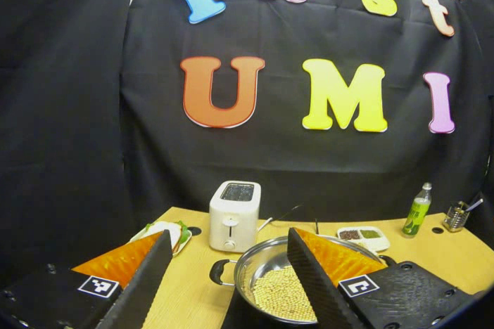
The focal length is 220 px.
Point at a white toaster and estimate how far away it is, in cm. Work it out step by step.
Position in the image: (234, 214)
Edge pixels: (209, 214), (257, 218)
Size in the image = sqrt((257 - 209)^2 + (218 - 214)^2) = 48 px
Real size: about 11.3 cm
Distance = focal length * real size / size in the image = 220 * 11.3 / 48 = 51.8 cm
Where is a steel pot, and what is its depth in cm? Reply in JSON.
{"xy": [271, 271], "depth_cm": 35.5}
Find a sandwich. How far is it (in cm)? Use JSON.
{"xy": [175, 230], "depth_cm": 53.2}
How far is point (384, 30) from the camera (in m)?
0.666
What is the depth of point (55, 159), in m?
0.555
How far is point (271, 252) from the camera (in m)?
0.366
